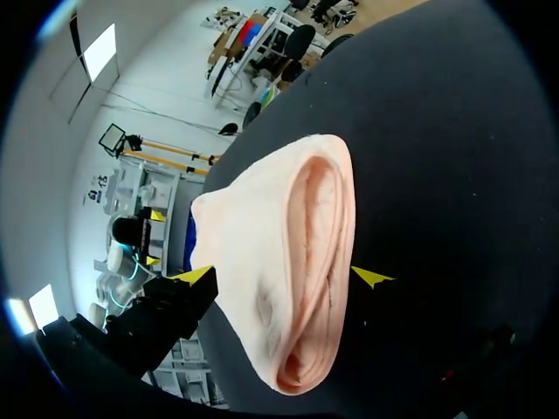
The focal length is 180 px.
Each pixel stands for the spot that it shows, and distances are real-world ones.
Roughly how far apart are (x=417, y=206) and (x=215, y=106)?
2.82 metres

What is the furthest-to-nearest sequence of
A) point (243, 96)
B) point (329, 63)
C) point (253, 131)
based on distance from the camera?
point (243, 96) > point (253, 131) > point (329, 63)

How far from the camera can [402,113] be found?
0.09 meters

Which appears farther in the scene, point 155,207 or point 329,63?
point 155,207

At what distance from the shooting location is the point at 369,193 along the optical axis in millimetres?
106

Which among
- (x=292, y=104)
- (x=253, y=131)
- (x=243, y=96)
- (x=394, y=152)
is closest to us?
(x=394, y=152)

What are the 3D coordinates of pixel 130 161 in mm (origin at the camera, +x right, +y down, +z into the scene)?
(-1689, -505, 1457)

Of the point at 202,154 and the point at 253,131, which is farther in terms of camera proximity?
the point at 202,154

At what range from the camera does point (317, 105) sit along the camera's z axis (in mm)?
165

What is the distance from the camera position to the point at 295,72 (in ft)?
4.68

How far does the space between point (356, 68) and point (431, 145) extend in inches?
4.21

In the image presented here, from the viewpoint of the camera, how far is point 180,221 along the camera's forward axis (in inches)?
80.95

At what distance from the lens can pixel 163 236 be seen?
5.909ft

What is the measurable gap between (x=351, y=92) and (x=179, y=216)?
236.6 centimetres

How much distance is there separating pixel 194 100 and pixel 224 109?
495 mm

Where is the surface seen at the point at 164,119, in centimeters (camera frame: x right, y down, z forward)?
(-161.1, -119.7, 189.1)

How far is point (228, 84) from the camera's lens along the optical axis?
5.435 ft

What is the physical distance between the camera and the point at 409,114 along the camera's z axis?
84mm

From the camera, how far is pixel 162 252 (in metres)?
1.74

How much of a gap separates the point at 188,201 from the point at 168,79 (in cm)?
192.1

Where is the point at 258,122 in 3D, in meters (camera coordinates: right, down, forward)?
(-0.046, -0.152, 0.301)

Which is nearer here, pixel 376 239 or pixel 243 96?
pixel 376 239

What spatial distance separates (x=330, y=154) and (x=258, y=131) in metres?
0.20
